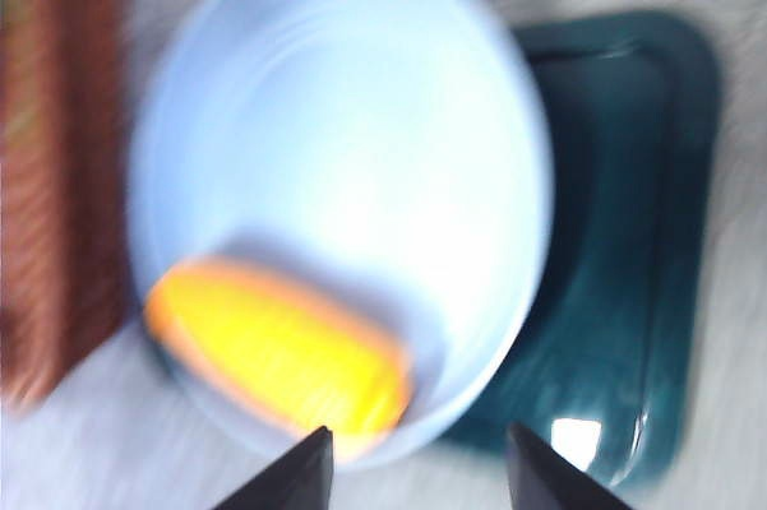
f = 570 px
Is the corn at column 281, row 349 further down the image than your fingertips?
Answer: No.
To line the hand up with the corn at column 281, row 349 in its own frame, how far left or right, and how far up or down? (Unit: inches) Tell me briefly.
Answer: It's 2.1 inches left and 0.9 inches down.
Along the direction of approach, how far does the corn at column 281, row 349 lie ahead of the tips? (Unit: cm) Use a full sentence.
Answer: To be level with the corn at column 281, row 349, the gripper must still advance 9.5 centimeters.
